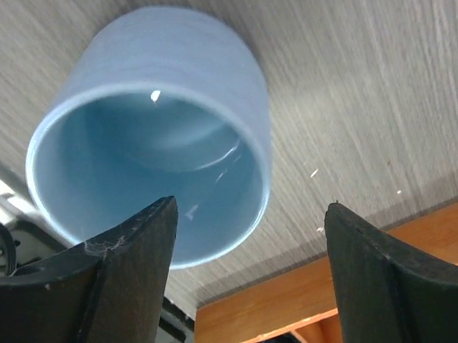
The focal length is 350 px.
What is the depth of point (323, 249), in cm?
28.7
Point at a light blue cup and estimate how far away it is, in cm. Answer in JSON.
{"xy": [158, 115], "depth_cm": 20.7}
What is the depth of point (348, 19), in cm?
18.5
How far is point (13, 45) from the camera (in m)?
0.179
